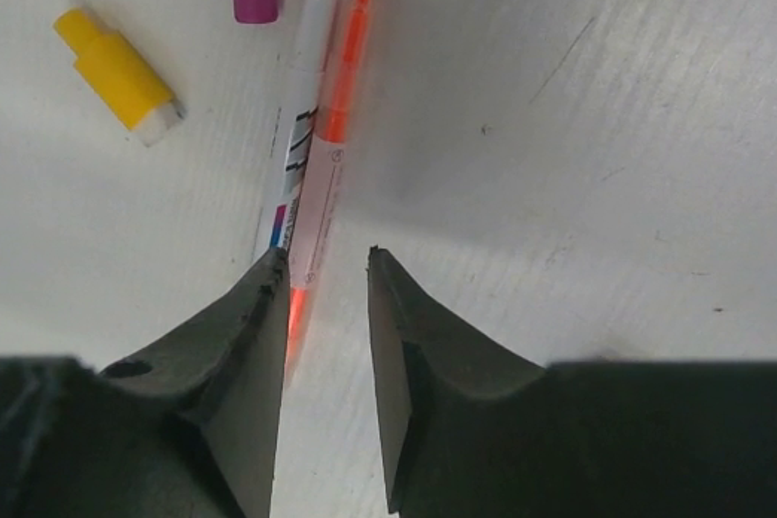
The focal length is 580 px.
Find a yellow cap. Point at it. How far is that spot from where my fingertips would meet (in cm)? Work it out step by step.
Where the fingertips would meet: pixel (328, 262), depth ≈ 14.9 cm
Yellow cap: pixel (109, 61), depth ≈ 15.6 cm
Ahead = object depth - fingertip depth = 15.6 - 14.9 = 0.7 cm
Right of the fingertips ≈ -5.9 cm
Down from the fingertips ≈ -5.3 cm
Distance = √(ahead² + right² + down²) = √(0.7² + (-5.9)² + (-5.3)²) = 8.0 cm
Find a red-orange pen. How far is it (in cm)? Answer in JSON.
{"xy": [326, 155], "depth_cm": 15.5}
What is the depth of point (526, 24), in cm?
13.4
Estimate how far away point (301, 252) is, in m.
0.173
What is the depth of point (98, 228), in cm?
19.4
